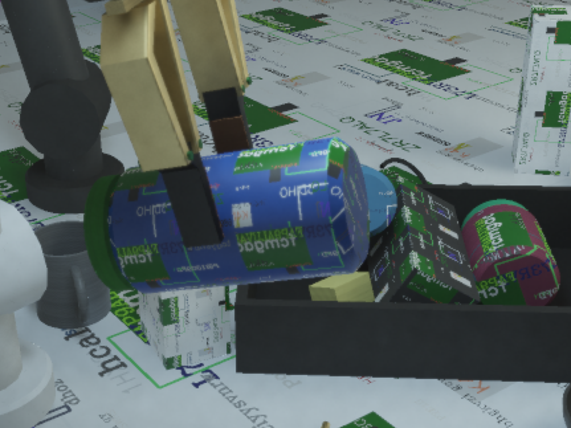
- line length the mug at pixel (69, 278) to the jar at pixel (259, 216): 0.484 m.
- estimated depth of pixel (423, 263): 0.878 m.
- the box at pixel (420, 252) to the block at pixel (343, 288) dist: 0.079 m.
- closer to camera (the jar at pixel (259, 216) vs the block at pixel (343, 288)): The jar.
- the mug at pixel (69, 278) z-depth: 0.915 m.
